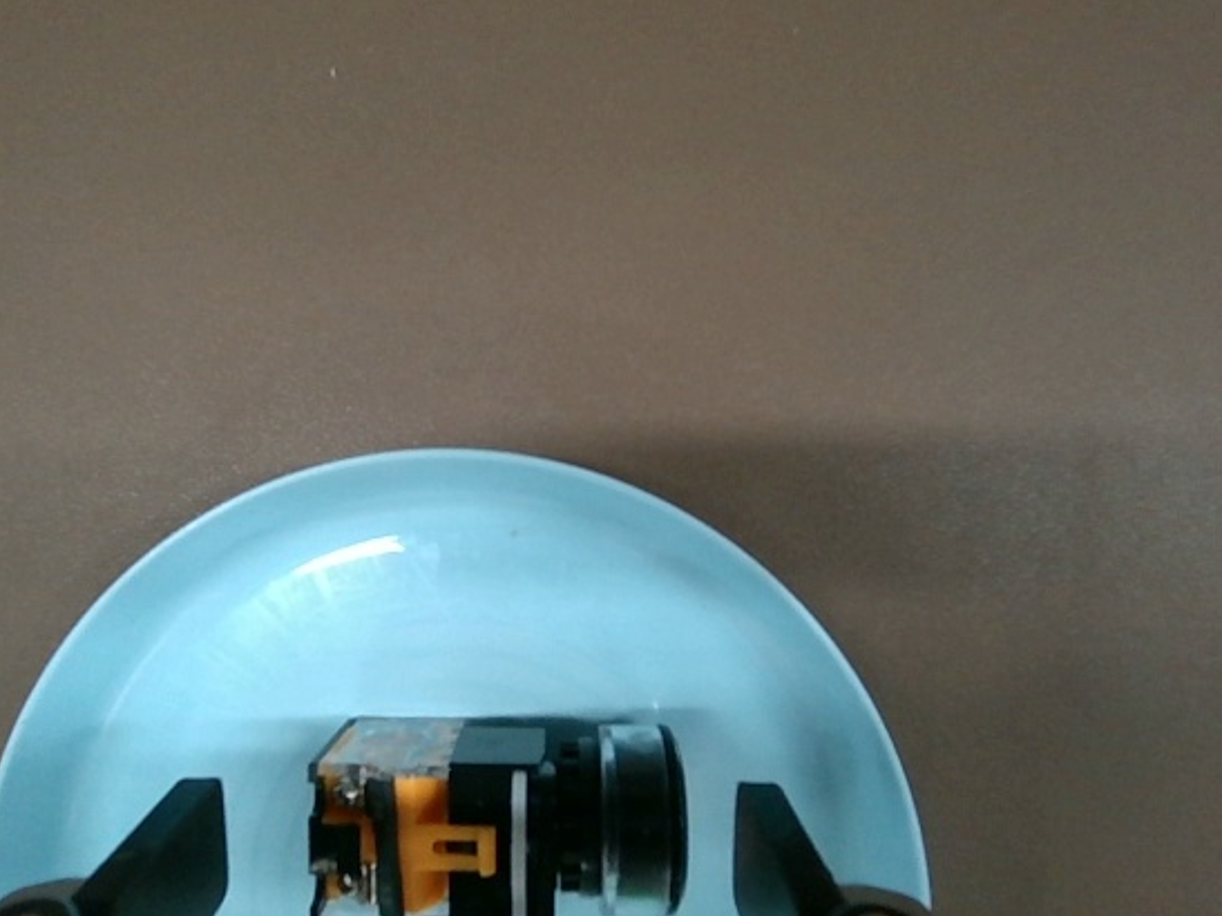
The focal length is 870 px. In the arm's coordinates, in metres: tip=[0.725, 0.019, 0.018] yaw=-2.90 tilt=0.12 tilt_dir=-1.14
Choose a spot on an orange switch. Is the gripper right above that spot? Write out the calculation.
Orange switch: at (481, 829)
Where the gripper would land: (480, 830)
Error right in the image ≈ 0.001 m
Error up in the image ≈ 0.005 m
Image right, in the arm's axes = (cos(yaw), sin(yaw)) = (cos(-2.90), sin(-2.90)) = (-0.971, -0.239)
Image up, in the arm's axes = (-sin(yaw), cos(yaw)) = (0.239, -0.971)
Move = error right × image right + error up × image up = 0.001 × (-0.971, -0.239) + 0.005 × (0.239, -0.971) = (0.000, -0.005) m
Target = tip + move = (0.725, 0.019) + (0.000, -0.005) = (0.725, 0.014) m
Length of the move = √(0.000² + (-0.005)²) = 0.005 m
Lined up (within 0.02 m)? 0.005 < 0.02, so yes
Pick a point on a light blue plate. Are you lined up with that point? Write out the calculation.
Light blue plate: at (436, 561)
Where the gripper would land: (480, 830)
Error right in the image ≈ -0.009 m
Error up in the image ≈ 0.051 m
Image right, in the arm's axes = (cos(yaw), sin(yaw)) = (cos(-2.90), sin(-2.90)) = (-0.971, -0.239)
Image up, in the arm's axes = (-sin(yaw), cos(yaw)) = (0.239, -0.971)
Move = error right × image right + error up × image up = -0.009 × (-0.971, -0.239) + 0.051 × (0.239, -0.971) = (0.021, -0.047) m
Target = tip + move = (0.725, 0.019) + (0.021, -0.047) = (0.746, -0.028) m
Length of the move = √(0.021² + (-0.047)²) = 0.051 m
Lined up (within 0.02 m)? 0.051 ≥ 0.02, so no
